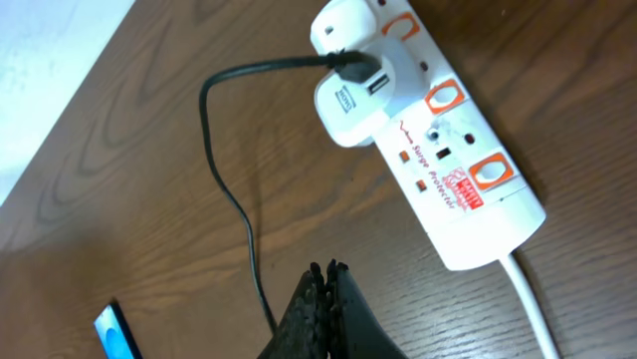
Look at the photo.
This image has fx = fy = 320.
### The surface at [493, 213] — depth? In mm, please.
195 mm

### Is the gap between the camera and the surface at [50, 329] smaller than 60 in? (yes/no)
yes

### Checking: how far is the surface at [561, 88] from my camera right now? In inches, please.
7.7 in

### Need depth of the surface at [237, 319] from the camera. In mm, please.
349 mm

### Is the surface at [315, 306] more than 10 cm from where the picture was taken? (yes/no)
no

